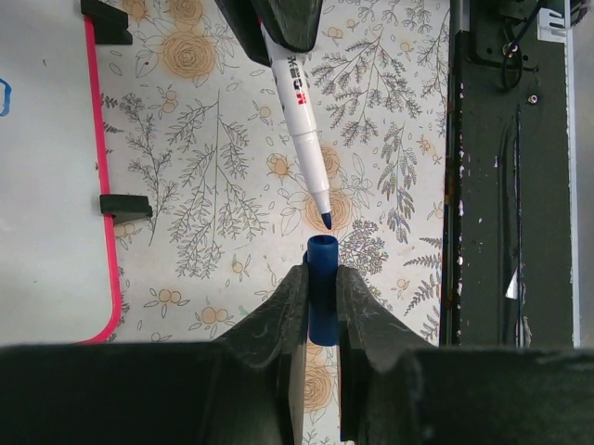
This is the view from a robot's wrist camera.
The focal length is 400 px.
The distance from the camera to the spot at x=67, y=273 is 26.1 cm.
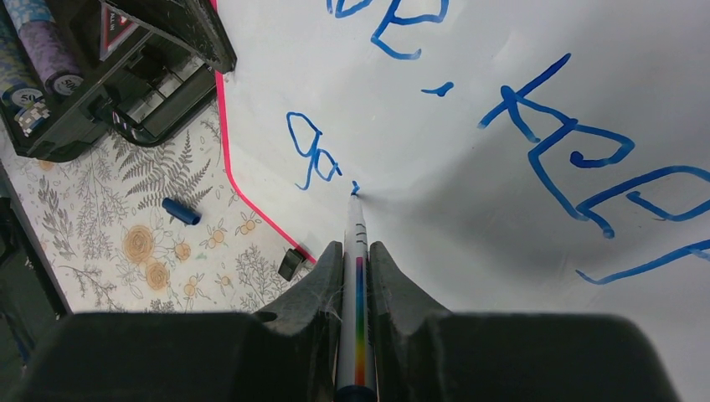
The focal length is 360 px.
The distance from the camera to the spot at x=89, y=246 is 39.3 cm.
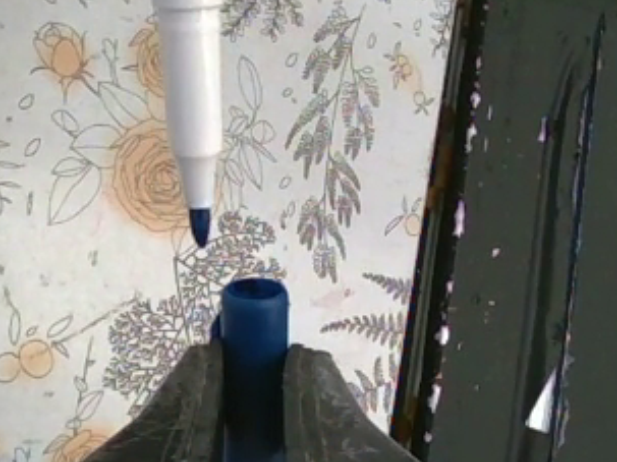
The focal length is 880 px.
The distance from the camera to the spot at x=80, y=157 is 30.1 cm.
